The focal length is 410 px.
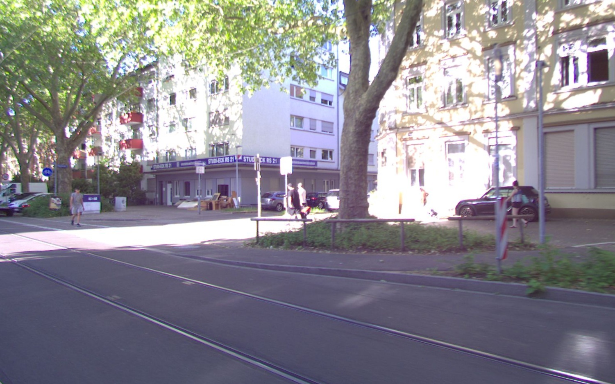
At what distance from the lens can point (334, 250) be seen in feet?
33.2

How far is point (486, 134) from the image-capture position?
65.3 feet

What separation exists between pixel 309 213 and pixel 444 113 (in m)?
9.32

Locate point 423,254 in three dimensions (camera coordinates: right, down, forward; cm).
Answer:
(263, 138, 921)

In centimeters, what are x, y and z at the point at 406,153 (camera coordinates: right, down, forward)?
(561, -214, 2305)

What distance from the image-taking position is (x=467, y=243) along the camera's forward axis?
9.74m

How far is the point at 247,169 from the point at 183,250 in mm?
20948

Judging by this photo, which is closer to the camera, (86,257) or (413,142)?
(86,257)

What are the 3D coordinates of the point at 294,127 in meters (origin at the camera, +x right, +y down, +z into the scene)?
(-1.22, -5.88, 38.10)

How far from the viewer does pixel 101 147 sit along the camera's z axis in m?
53.3

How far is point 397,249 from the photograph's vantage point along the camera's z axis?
9.75 m

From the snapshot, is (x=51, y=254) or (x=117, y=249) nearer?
(x=51, y=254)

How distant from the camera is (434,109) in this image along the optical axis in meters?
21.8

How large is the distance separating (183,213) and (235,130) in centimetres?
790

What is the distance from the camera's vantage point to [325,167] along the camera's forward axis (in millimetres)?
41004

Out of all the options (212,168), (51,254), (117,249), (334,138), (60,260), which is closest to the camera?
(60,260)

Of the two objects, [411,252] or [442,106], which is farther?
[442,106]

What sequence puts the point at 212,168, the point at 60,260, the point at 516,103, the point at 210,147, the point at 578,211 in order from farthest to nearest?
1. the point at 210,147
2. the point at 212,168
3. the point at 516,103
4. the point at 578,211
5. the point at 60,260

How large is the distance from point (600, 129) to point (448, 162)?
6797 millimetres

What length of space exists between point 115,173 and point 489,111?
3721 cm

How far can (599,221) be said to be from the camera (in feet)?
52.9

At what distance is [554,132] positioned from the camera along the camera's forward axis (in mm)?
18068

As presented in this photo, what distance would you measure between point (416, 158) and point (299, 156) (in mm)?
17516
